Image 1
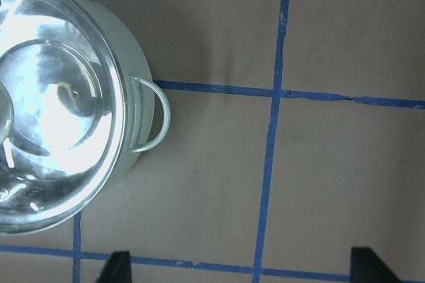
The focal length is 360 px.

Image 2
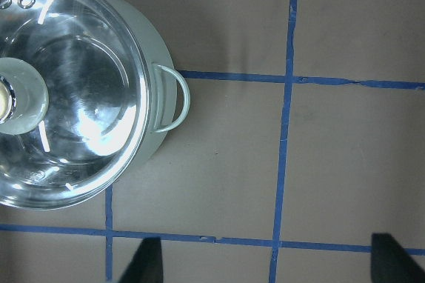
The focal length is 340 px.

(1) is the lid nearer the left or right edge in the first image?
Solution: Left
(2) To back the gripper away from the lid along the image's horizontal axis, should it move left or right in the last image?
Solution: Right
